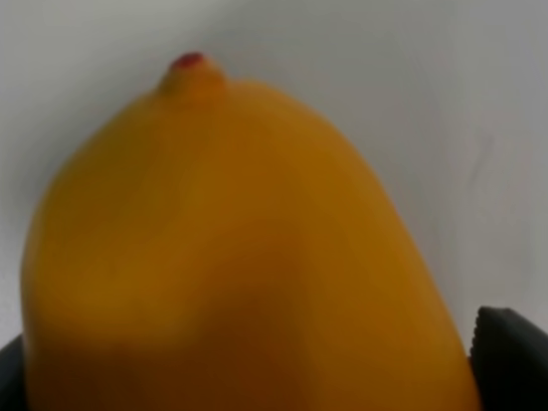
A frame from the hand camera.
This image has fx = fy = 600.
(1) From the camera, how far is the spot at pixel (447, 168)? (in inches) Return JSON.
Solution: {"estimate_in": 5.6}
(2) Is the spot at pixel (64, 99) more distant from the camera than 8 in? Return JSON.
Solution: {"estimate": false}
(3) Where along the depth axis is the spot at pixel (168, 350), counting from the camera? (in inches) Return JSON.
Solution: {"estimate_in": 3.4}
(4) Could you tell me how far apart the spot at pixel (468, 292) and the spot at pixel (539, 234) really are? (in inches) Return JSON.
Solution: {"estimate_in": 0.8}
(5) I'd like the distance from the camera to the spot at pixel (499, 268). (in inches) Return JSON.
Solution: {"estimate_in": 5.7}
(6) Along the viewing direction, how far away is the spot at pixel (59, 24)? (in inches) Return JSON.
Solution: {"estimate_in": 5.0}
